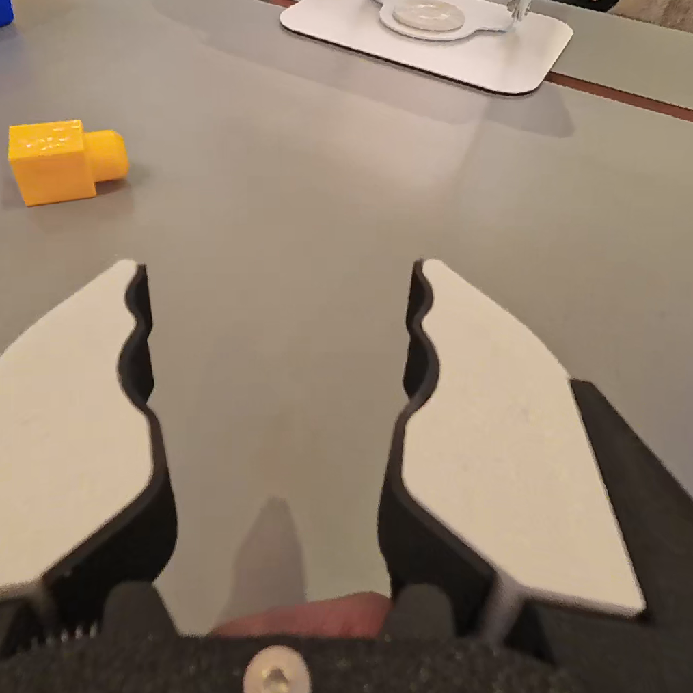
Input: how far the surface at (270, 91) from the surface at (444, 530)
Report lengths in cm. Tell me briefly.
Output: Approximately 38.2 cm.
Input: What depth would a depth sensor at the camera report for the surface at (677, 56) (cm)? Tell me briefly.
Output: Roughly 48.5 cm from the viewpoint.
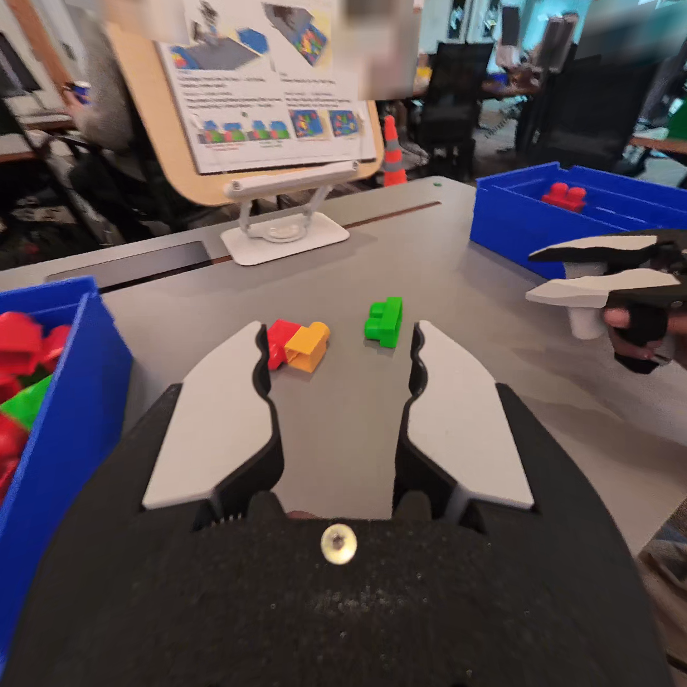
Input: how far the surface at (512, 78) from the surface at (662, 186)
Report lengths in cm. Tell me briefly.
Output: Approximately 393.8 cm.
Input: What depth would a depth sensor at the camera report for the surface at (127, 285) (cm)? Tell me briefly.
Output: Roughly 47.7 cm from the viewpoint.
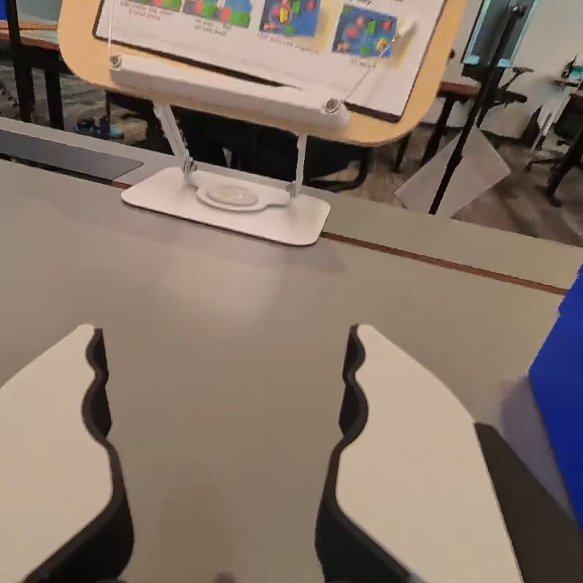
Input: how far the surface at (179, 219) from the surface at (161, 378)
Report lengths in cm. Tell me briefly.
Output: Approximately 26.0 cm.
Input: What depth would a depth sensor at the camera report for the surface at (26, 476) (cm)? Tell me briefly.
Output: Roughly 6.6 cm from the viewpoint.
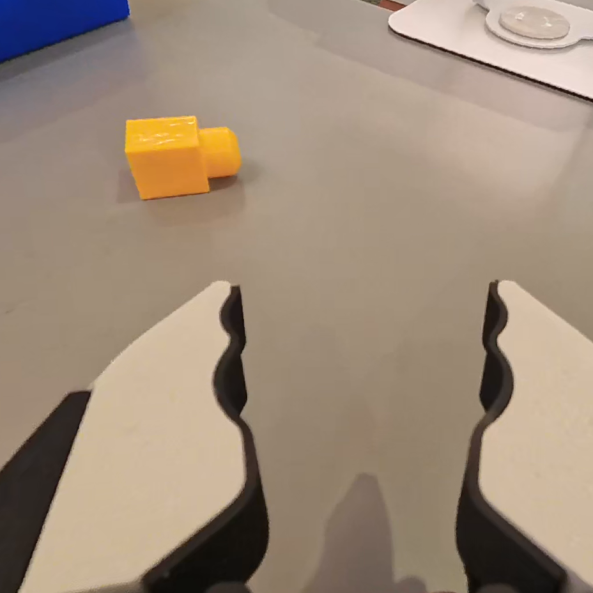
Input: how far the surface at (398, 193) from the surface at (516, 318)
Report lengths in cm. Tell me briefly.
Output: Approximately 21.6 cm.
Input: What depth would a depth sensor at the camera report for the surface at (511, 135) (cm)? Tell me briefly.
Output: Roughly 34.6 cm from the viewpoint.
